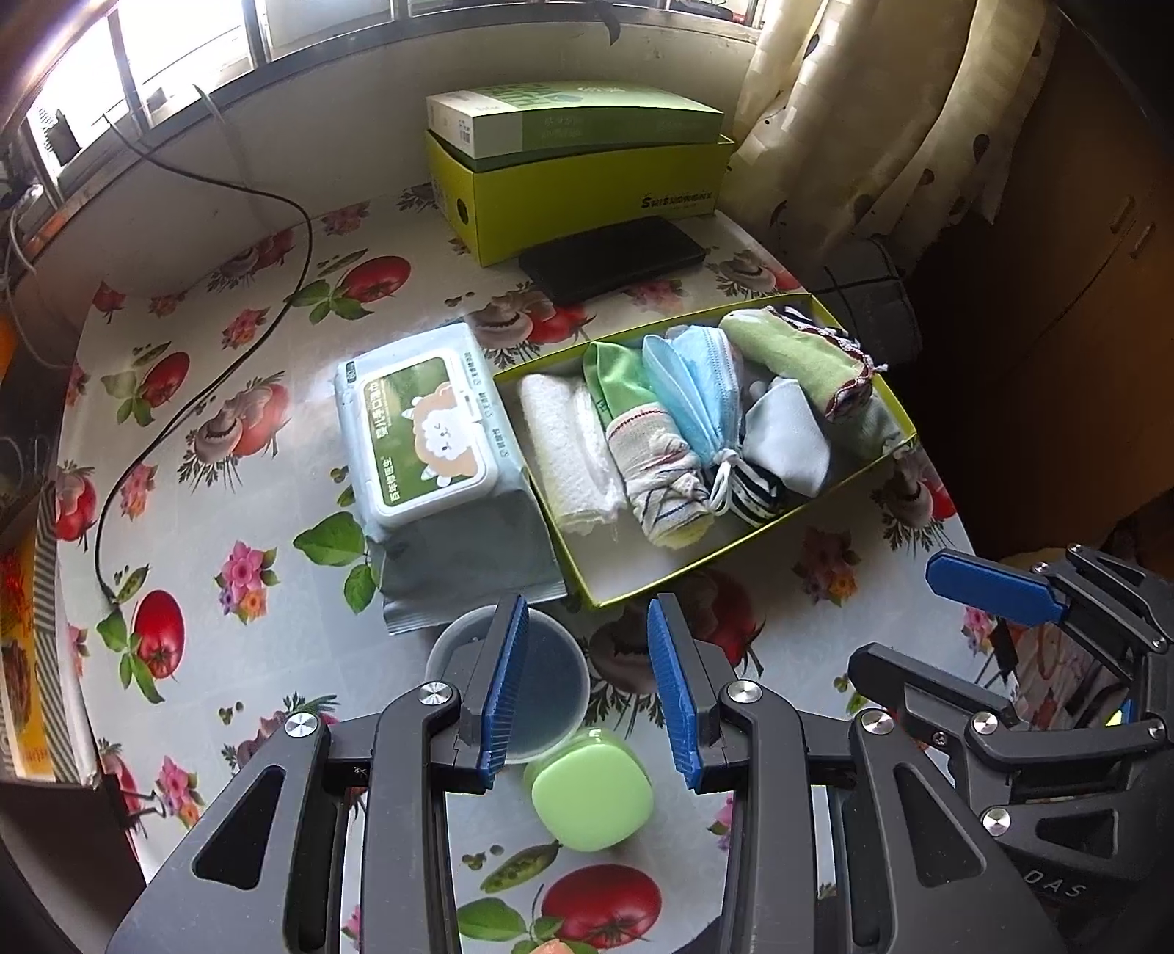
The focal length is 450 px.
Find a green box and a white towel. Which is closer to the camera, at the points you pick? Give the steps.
Green box: pixel (507, 210), depth ≈ 31.4 cm
White towel: pixel (577, 468), depth ≈ 25.1 cm
Depths: 25.1 < 31.4
Closer to the camera: white towel
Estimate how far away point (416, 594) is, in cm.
21.3
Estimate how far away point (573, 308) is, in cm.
34.1
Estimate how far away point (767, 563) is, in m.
0.267
